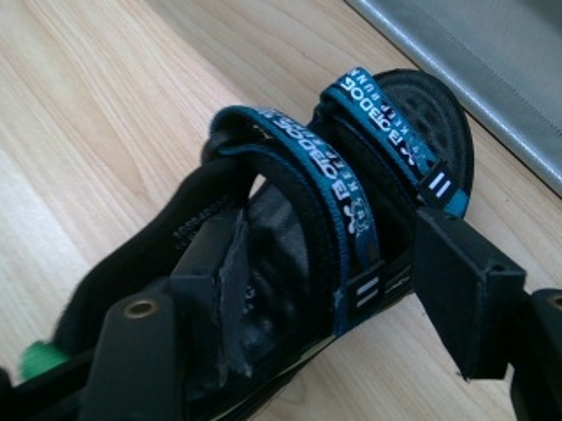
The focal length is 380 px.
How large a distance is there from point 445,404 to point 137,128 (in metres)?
0.196

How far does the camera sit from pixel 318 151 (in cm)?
9.8

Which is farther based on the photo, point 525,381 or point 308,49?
point 308,49

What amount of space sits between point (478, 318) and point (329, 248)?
0.159 feet

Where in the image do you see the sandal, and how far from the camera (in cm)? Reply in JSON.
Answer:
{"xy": [315, 158], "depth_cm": 9.9}

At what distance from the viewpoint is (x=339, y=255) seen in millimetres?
111

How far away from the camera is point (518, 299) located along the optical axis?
67mm

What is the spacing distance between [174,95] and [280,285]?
13.5 centimetres

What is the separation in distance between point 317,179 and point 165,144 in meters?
0.115

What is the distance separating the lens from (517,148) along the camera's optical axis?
19.0 cm

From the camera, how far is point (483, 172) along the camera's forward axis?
0.630 ft

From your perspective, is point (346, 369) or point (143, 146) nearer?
point (346, 369)

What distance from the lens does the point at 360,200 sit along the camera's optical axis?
105 millimetres

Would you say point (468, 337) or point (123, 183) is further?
point (123, 183)

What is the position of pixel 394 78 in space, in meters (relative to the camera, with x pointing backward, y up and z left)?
(-0.161, 0.057, -0.049)

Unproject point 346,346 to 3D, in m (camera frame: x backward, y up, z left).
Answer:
(-0.170, -0.061, -0.030)

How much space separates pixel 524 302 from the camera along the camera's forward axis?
6.7 cm

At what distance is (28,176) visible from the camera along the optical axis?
19.1 centimetres
